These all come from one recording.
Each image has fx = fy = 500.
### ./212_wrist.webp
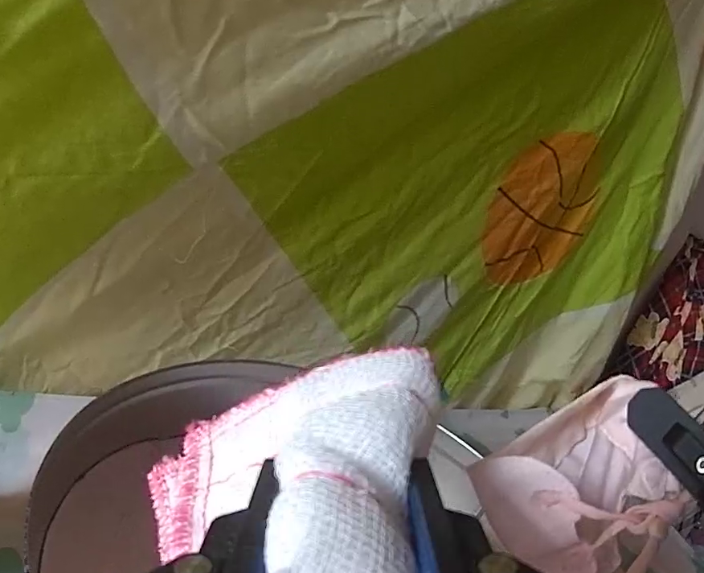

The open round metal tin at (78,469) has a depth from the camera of 21 cm.
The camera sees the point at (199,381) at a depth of 28 cm.
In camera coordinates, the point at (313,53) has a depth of 25 cm.
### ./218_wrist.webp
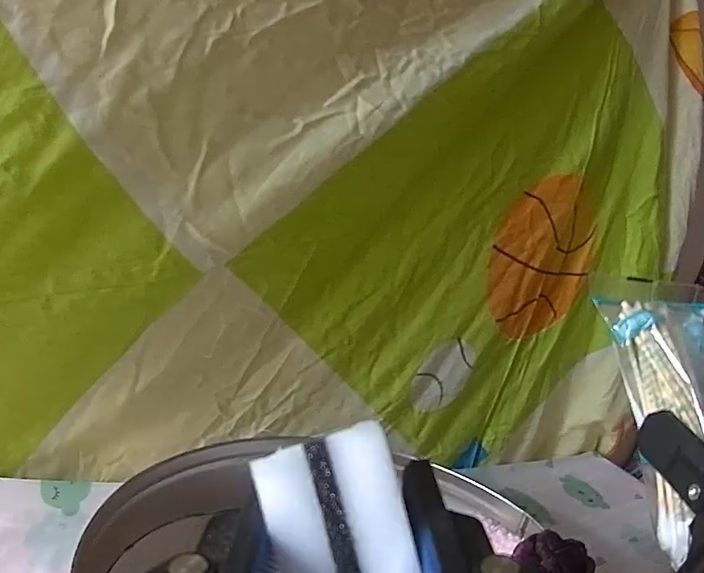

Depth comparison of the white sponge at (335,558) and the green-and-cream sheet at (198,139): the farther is the green-and-cream sheet.
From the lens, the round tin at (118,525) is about 22 cm away.
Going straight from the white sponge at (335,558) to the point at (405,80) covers 31 cm.
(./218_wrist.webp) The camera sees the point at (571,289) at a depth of 46 cm.
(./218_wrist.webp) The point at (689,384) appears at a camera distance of 15 cm.
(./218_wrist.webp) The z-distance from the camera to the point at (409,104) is 33 cm.
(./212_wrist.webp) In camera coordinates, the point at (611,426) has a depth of 16 cm.
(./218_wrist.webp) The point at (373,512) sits 9 cm from the camera.
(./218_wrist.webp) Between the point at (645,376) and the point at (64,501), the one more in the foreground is the point at (645,376).
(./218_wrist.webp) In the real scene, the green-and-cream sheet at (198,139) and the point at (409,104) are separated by 14 cm, point to point.
